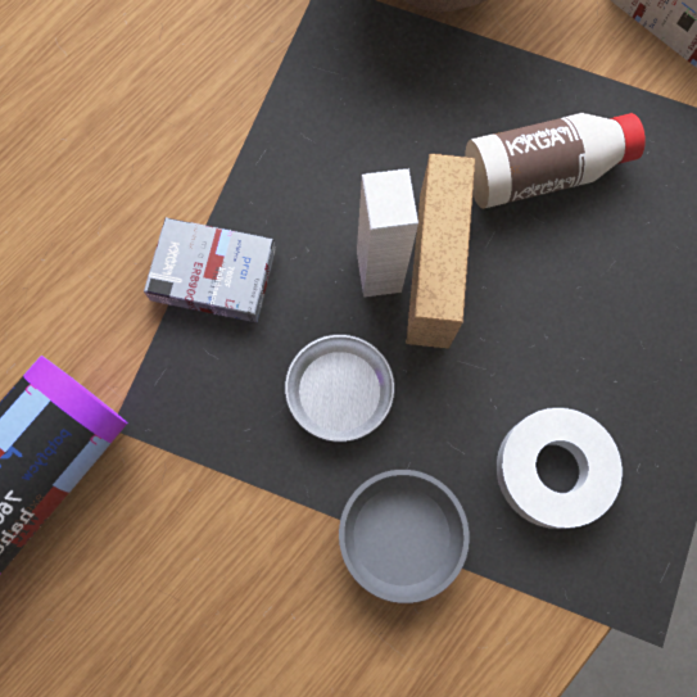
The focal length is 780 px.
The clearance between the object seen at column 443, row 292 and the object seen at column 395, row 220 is 0.006 m.
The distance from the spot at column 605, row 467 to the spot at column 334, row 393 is 0.170 m.
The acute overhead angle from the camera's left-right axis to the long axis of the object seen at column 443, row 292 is 84°.
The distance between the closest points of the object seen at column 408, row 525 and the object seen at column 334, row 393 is 0.026 m.
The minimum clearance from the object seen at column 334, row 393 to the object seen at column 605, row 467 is 0.073 m.
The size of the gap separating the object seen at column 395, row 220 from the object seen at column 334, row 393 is 0.032 m.
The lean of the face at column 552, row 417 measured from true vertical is 90°.
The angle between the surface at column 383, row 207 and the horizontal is 0°.
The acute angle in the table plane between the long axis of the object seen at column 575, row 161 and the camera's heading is 72°.
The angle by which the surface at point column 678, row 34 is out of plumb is 0°.
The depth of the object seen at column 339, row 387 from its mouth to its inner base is 0.012 m.
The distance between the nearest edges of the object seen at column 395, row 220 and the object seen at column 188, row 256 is 0.054 m.
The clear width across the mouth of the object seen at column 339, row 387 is 0.065 m.
